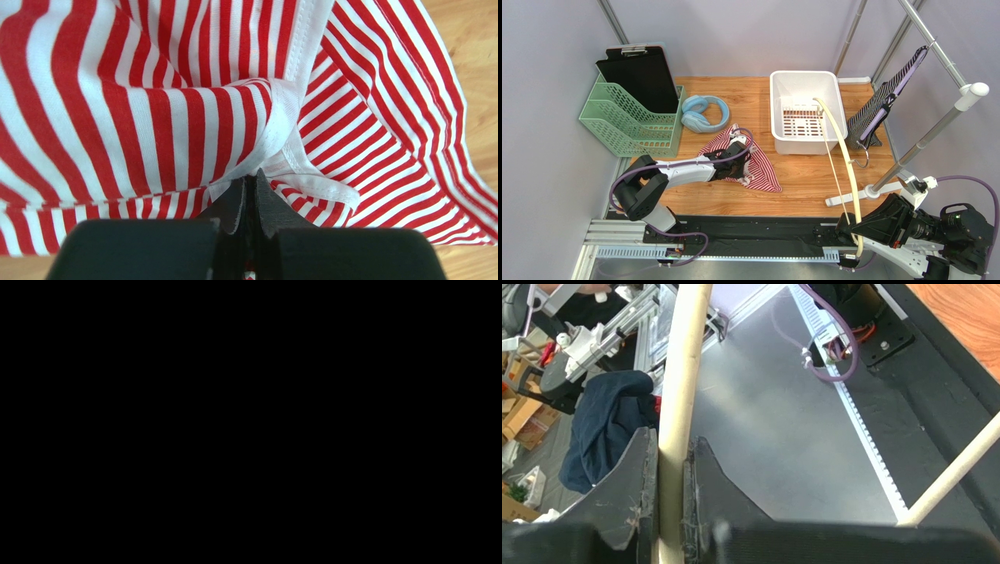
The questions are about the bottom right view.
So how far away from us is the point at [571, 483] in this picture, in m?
Somewhere near 0.841 m.
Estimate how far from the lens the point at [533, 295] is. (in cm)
The point at [533, 295] sits about 69.6 cm away.
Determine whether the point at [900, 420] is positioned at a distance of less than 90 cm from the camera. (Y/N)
Y
